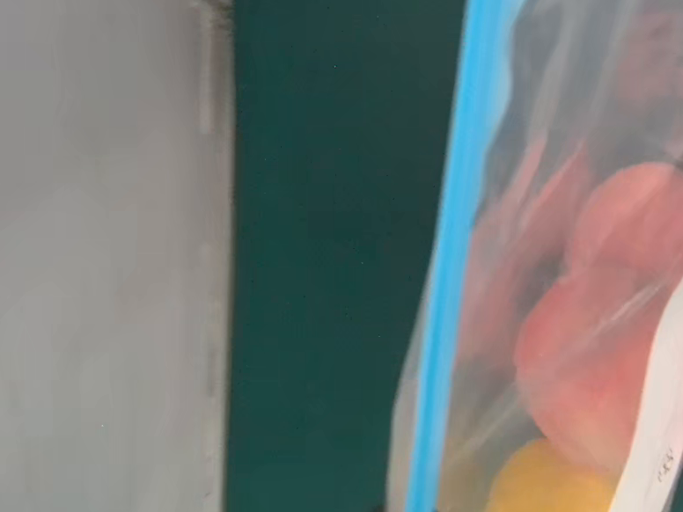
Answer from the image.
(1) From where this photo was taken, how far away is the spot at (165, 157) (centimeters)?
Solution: ~53.3 cm
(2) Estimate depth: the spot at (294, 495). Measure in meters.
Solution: ~0.449 m
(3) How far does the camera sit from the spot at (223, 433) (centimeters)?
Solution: ~48.6 cm
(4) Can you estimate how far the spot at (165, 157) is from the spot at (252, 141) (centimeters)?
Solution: ~8.0 cm
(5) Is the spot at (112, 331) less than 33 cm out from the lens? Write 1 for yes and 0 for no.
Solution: 0
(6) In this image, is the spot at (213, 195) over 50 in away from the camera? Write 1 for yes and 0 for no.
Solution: 0
